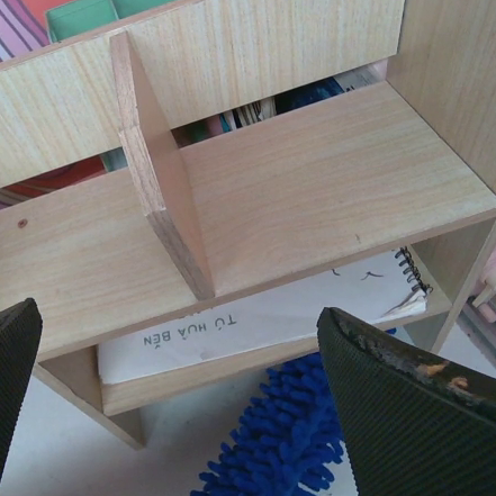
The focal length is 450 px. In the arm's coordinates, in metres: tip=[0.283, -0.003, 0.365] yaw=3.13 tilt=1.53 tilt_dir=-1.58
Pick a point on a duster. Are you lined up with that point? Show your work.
Duster: pixel (274, 466)
Where the gripper would land if it went straight down: (258, 473)
Offset right in the picture ≈ 0.012 m
Offset up in the picture ≈ 0.005 m
Picture right, in the arm's axes = (cos(yaw), sin(yaw)) = (cos(3.13), sin(3.13)) = (-1.000, 0.012)
Picture up, in the arm's axes = (-sin(yaw), cos(yaw)) = (-0.012, -1.000)
Move = offset right × picture right + offset up × picture up = 0.012 × (-1.000, 0.012) + 0.005 × (-0.012, -1.000) = (-0.012, -0.005) m
Target = tip + move = (0.283, -0.003) + (-0.012, -0.005) = (0.271, -0.008) m
Length of the move = √((-0.012)² + (-0.005)²) = 0.013 m
Lined up (within 0.02 m)? 0.013 < 0.02, so yes
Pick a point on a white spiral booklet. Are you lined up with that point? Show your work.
White spiral booklet: pixel (274, 321)
Where the gripper would land if it went straight down: (258, 473)
Offset right in the picture ≈ 0.027 m
Offset up in the picture ≈ 0.114 m
Picture right, in the arm's axes = (cos(yaw), sin(yaw)) = (cos(3.13), sin(3.13)) = (-1.000, 0.012)
Picture up, in the arm's axes = (-sin(yaw), cos(yaw)) = (-0.012, -1.000)
Move = offset right × picture right + offset up × picture up = 0.027 × (-1.000, 0.012) + 0.114 × (-0.012, -1.000) = (-0.028, -0.114) m
Target = tip + move = (0.283, -0.003) + (-0.028, -0.114) = (0.255, -0.117) m
Length of the move = √((-0.028)² + (-0.114)²) = 0.117 m
Lined up (within 0.02 m)? 0.117 ≥ 0.02, so no
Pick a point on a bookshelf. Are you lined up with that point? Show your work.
Bookshelf: pixel (297, 179)
Where the gripper would land if it went straight down: (258, 473)
Offset right in the picture ≈ 0.058 m
Offset up in the picture ≈ 0.164 m
Picture right, in the arm's axes = (cos(yaw), sin(yaw)) = (cos(3.13), sin(3.13)) = (-1.000, 0.012)
Picture up, in the arm's axes = (-sin(yaw), cos(yaw)) = (-0.012, -1.000)
Move = offset right × picture right + offset up × picture up = 0.058 × (-1.000, 0.012) + 0.164 × (-0.012, -1.000) = (-0.060, -0.163) m
Target = tip + move = (0.283, -0.003) + (-0.060, -0.163) = (0.223, -0.166) m
Length of the move = √((-0.060)² + (-0.163)²) = 0.174 m
Lined up (within 0.02 m)? 0.174 ≥ 0.02, so no
